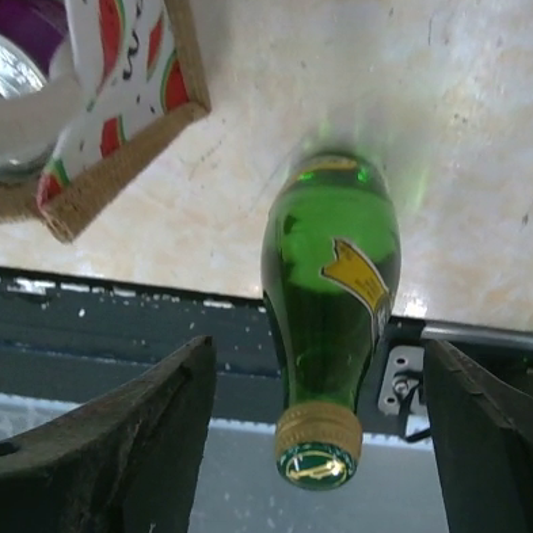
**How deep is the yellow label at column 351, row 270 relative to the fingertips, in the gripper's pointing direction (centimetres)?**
About 5.7 cm.

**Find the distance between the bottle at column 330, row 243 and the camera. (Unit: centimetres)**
About 21.8 cm.

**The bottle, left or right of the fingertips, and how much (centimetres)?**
0.2 cm right.

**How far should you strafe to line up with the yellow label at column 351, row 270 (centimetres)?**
1.1 cm right.

